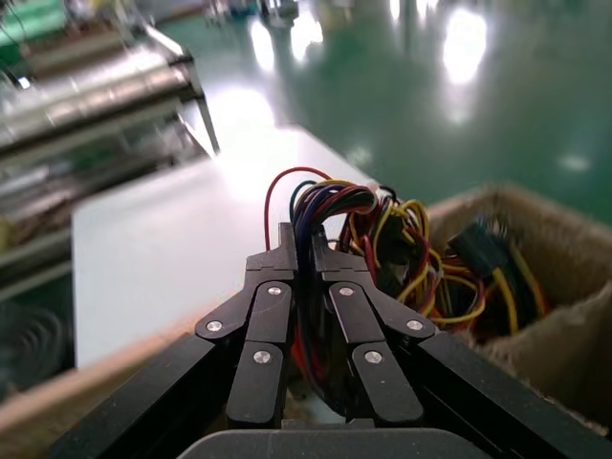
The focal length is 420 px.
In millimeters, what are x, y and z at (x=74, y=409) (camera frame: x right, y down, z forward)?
(-128, 100, 219)

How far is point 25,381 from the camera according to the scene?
0.805 meters

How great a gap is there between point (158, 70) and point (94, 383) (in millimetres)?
1155

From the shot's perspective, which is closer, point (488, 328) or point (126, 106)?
point (488, 328)

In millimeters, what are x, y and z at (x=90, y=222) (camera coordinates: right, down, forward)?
(-478, -16, 887)

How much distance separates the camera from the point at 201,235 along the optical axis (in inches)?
31.05

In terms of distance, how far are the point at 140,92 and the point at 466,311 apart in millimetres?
1162

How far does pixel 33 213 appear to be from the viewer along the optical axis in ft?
5.117

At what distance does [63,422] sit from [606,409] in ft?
1.112

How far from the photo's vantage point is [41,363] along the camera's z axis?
82.6 centimetres

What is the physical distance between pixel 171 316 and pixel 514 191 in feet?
1.696

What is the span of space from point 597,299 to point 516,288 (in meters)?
0.039

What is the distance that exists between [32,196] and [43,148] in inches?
27.43

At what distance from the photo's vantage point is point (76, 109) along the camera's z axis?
1.146 meters

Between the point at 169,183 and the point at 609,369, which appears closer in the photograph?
the point at 609,369

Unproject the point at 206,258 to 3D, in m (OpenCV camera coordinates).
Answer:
(-0.180, 0.052, 0.735)

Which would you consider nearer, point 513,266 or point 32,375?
point 513,266

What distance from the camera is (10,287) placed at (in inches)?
49.86

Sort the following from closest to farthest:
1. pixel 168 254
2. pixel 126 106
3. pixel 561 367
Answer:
pixel 561 367, pixel 168 254, pixel 126 106

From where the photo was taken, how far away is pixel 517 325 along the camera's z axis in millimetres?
261

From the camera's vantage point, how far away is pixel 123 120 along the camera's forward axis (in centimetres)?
117.2

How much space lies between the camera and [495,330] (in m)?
0.268

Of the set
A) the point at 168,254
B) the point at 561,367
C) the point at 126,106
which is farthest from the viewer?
the point at 126,106
